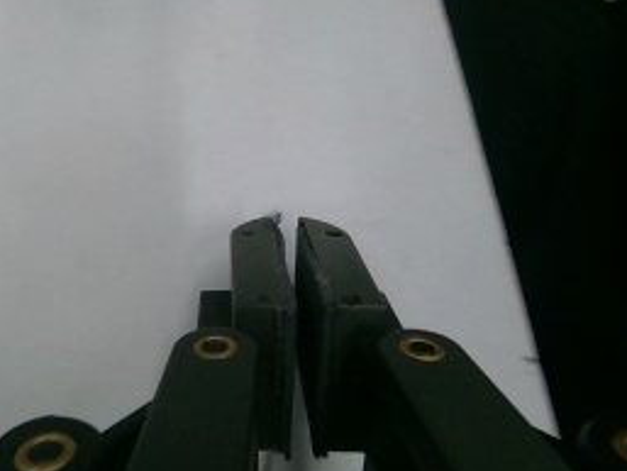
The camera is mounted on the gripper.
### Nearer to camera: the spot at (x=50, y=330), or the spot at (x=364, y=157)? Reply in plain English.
The spot at (x=50, y=330) is the nearer one.

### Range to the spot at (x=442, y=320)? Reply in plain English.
It's about 0.119 m away.

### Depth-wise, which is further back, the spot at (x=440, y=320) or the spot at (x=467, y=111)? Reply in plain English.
The spot at (x=467, y=111), I'd say.

